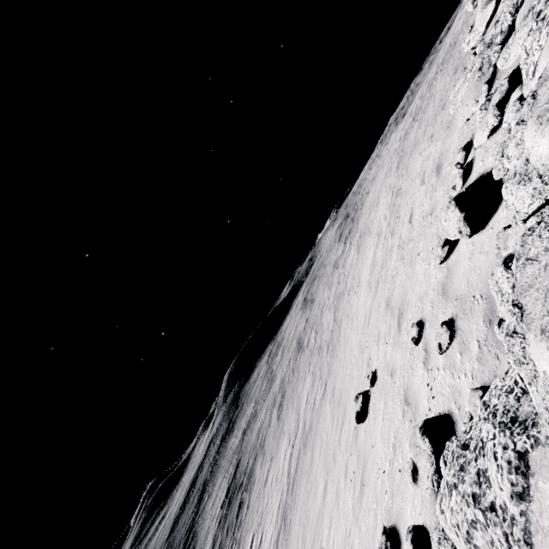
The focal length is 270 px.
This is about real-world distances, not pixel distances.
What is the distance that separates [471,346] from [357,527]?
5855 millimetres

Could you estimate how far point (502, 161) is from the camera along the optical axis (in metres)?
3.90

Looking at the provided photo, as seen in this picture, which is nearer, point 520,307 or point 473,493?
point 520,307

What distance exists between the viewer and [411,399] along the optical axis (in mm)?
5262

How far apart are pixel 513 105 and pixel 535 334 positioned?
153 inches

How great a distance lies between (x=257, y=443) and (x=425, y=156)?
37.9 metres

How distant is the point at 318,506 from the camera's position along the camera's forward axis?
1123cm

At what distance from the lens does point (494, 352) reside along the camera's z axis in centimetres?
313

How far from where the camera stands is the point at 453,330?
166 inches

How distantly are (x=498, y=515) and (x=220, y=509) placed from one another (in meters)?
49.1

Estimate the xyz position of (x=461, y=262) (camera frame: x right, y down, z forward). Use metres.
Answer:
(3.13, -0.21, 4.61)

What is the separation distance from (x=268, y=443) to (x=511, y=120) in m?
35.0

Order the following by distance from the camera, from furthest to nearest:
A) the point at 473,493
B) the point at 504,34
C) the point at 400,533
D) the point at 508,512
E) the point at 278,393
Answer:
the point at 278,393 > the point at 504,34 > the point at 400,533 > the point at 473,493 > the point at 508,512

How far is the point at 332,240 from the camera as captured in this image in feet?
192

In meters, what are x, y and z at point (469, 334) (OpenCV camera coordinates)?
(2.66, 0.82, 3.74)

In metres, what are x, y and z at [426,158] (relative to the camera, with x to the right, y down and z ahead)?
(5.40, -4.12, 9.73)

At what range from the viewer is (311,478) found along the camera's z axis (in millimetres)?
13914

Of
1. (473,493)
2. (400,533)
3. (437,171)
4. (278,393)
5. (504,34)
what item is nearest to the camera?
(473,493)

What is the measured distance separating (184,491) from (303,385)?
74.2 meters

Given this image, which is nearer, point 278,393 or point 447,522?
point 447,522

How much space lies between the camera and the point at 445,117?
882cm

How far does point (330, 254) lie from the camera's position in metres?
48.2

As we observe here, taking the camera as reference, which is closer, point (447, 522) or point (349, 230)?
point (447, 522)
